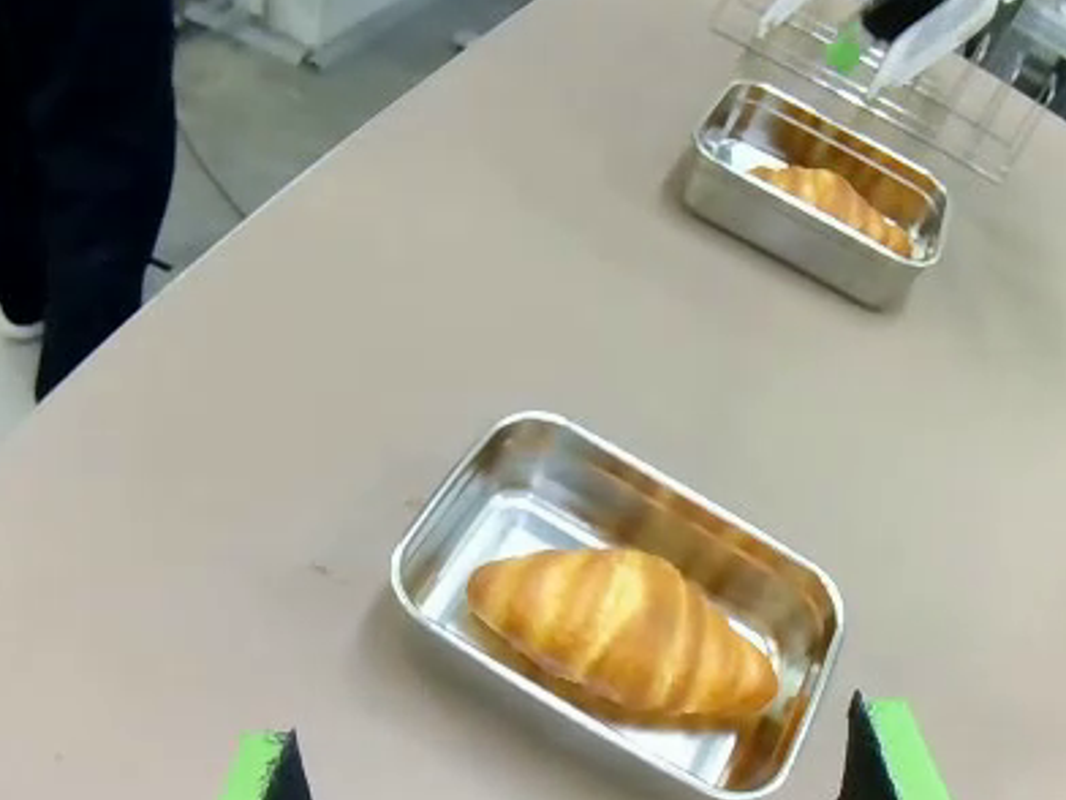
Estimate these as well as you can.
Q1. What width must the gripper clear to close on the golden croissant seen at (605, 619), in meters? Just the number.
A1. 0.070

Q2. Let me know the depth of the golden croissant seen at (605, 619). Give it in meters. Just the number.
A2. 0.422

